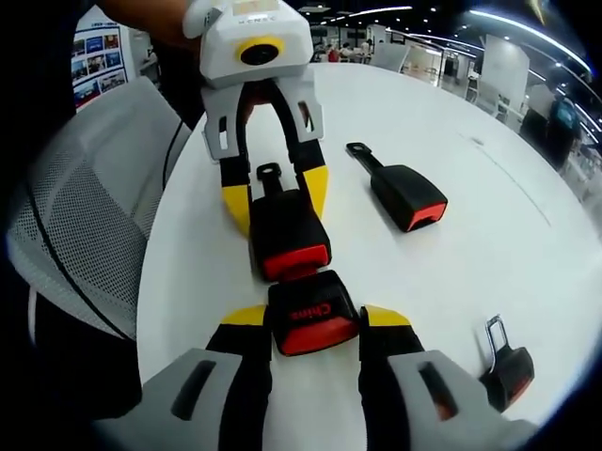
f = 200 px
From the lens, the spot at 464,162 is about 25.8 cm away.
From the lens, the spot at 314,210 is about 16.0 cm away.
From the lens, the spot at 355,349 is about 10.8 cm away.
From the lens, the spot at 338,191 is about 21.0 cm away.
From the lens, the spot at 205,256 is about 16.2 cm away.
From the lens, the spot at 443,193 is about 20.4 cm away.
